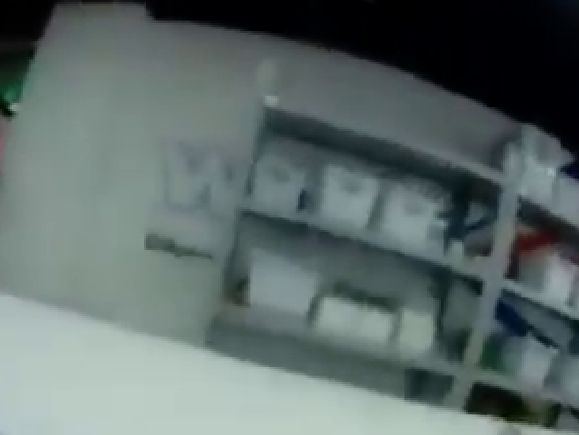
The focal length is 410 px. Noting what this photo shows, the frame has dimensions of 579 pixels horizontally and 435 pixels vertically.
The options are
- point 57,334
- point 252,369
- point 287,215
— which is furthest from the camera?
point 287,215

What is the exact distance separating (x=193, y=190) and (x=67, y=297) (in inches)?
44.82

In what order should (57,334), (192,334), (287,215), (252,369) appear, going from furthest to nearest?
(192,334) > (287,215) > (252,369) > (57,334)

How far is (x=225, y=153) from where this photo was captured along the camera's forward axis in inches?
108.76

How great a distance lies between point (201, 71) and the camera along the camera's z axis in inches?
109.80

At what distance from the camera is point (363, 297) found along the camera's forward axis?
9.082ft

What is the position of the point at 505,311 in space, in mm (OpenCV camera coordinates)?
(1732, 616, 2897)

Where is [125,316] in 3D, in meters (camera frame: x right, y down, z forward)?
(-1.086, 0.648, 2.545)

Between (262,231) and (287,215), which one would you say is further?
(262,231)

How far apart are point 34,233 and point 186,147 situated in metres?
1.211

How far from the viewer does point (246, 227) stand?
2.718 meters

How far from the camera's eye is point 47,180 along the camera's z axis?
2.515 metres

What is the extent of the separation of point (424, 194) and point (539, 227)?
0.979 meters

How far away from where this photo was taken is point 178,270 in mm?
2636

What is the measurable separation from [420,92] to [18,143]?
2.932 metres

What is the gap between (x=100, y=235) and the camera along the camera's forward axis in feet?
8.436

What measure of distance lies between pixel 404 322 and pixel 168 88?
2.182m

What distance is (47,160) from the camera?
8.280 feet

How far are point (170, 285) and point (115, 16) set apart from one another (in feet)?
6.832

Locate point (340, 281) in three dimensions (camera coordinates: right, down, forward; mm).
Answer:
(345, 421, 2761)

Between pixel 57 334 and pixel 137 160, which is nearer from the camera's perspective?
pixel 57 334

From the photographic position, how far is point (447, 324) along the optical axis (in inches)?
110.62

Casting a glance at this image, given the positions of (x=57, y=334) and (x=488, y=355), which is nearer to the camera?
(x=57, y=334)
